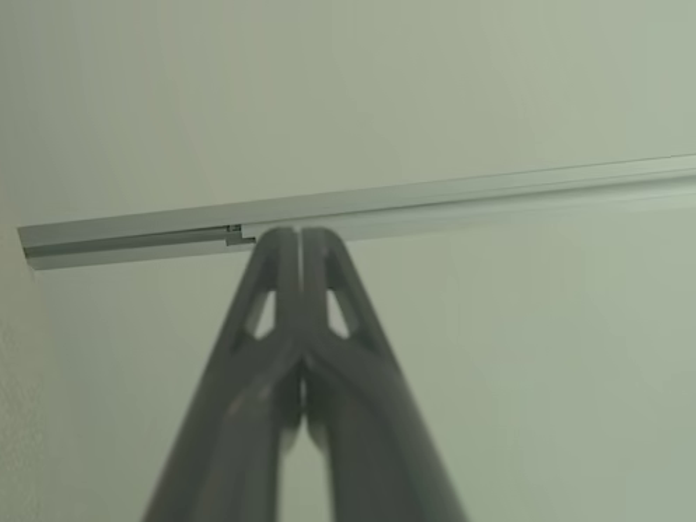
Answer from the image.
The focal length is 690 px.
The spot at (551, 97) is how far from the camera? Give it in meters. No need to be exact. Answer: 0.74 meters
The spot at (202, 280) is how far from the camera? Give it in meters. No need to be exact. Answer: 0.80 meters
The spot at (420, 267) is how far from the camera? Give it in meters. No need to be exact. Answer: 0.84 meters
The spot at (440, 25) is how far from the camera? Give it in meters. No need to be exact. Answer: 0.68 meters
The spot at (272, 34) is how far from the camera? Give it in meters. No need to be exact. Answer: 0.66 meters
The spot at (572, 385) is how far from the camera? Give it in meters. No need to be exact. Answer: 0.97 meters
